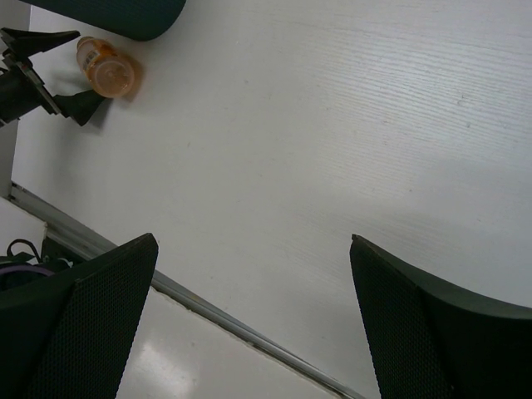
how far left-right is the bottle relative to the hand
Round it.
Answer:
Left by 22 cm.
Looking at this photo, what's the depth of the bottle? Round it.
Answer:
46 cm.
